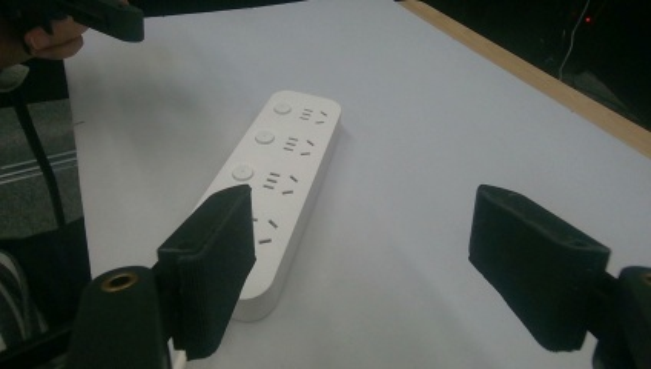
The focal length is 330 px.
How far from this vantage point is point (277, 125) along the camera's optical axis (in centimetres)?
28.7

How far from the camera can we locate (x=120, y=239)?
234 mm

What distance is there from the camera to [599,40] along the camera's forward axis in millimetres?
1647

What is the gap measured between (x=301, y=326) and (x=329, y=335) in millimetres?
18

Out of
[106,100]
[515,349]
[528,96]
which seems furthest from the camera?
[528,96]

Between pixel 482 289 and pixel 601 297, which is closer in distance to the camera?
pixel 601 297

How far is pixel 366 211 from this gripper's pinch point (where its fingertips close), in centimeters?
16.3

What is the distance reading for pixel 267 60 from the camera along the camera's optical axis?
0.423m

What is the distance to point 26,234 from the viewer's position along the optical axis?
97.5 centimetres

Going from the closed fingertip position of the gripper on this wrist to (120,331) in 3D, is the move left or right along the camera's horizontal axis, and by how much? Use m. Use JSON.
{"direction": "left", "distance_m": 0.039}

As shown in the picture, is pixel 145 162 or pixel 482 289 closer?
pixel 482 289

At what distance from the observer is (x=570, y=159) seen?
0.346 m

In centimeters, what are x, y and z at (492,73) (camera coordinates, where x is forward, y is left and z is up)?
(45.5, -22.9, 15.2)

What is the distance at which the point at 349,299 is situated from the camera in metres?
0.220

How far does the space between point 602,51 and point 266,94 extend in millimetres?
2007

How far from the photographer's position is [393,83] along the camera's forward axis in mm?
413

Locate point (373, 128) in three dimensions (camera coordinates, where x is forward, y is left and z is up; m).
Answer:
(0.348, -0.051, 0.058)

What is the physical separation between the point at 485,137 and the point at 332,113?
17.4 cm

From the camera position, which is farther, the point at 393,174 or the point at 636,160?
the point at 636,160

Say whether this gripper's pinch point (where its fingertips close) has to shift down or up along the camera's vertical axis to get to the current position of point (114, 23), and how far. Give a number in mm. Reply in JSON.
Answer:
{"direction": "up", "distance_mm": 111}

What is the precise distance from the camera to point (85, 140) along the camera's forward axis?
11.68 inches

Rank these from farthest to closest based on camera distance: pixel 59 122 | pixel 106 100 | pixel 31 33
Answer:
pixel 59 122 > pixel 106 100 > pixel 31 33

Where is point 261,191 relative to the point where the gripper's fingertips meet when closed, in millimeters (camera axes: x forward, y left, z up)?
(122, 53, 1)

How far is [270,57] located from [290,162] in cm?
23.0

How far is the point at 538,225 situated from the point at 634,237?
1.001 feet

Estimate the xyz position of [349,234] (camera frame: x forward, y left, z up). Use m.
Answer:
(0.256, -0.019, -0.038)

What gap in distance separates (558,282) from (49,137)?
159.8 centimetres
